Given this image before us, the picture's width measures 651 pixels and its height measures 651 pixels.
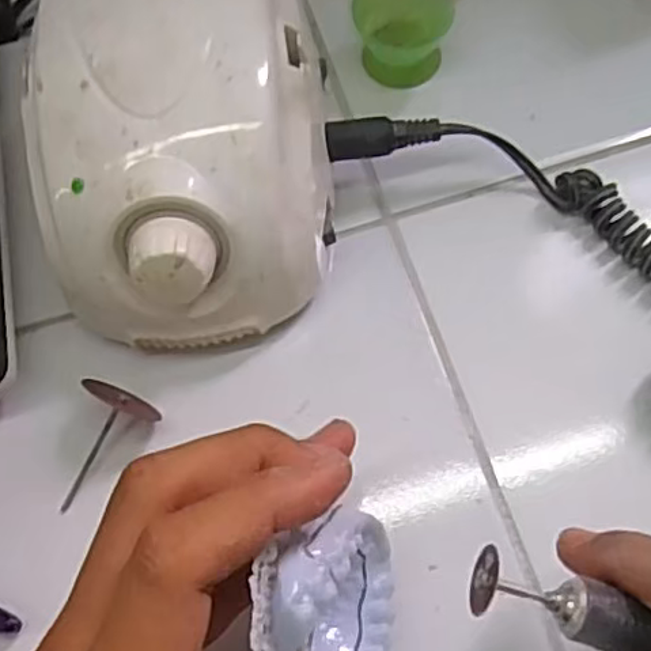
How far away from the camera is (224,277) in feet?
0.91

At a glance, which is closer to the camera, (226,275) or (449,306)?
(226,275)

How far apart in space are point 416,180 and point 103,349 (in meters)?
0.15

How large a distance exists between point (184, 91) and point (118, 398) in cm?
11.2

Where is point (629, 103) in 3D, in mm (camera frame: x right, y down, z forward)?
(134, -98, 338)

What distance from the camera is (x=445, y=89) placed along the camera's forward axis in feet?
1.16

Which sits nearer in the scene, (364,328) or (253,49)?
(253,49)

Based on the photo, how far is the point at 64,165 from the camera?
26.2 centimetres

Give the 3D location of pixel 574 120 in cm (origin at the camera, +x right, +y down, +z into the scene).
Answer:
(10.9, -9.0, 33.8)

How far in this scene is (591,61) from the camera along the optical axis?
0.35 m

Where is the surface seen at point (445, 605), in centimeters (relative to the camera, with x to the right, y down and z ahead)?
(4.1, 9.6, 26.6)

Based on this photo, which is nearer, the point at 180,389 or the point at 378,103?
the point at 180,389

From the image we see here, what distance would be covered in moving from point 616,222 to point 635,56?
9.4 cm

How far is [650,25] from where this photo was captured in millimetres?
352

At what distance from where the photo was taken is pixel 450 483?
28.1cm

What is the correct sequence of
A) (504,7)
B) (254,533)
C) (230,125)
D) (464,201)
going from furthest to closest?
(504,7)
(464,201)
(230,125)
(254,533)

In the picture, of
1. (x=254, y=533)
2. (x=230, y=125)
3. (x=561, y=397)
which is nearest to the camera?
(x=254, y=533)

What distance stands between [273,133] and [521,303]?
0.12m

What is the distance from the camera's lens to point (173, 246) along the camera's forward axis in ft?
0.82

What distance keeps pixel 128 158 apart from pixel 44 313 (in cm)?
9.3

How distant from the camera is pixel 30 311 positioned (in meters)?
0.31

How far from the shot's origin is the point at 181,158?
25.6cm

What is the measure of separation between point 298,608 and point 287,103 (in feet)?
0.55
